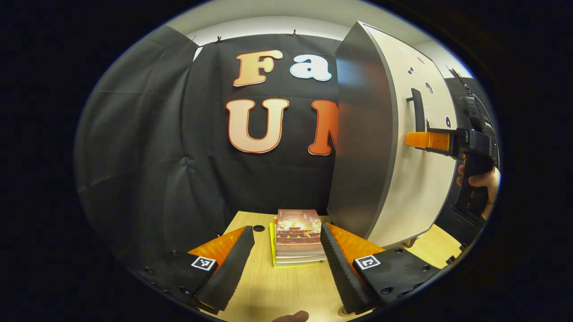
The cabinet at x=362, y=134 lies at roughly 0.342 m from the camera.
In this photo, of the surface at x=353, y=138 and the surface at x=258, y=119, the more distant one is the surface at x=258, y=119.
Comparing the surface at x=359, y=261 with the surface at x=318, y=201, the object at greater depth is the surface at x=318, y=201.
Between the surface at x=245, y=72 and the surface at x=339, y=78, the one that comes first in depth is the surface at x=339, y=78.
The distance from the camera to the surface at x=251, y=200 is 0.770 m.
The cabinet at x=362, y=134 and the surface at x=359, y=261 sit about 0.361 m from each other.
